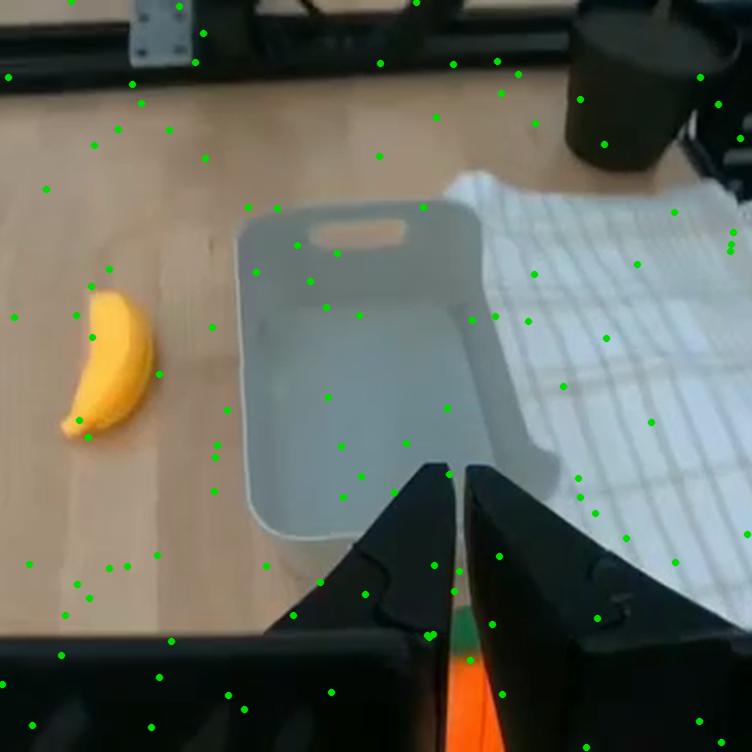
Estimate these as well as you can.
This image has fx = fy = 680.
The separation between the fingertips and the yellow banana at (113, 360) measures 31 centimeters.
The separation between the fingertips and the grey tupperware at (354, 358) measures 31 centimeters.
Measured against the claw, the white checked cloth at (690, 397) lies right.
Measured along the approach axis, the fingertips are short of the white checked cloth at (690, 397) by 27 centimeters.
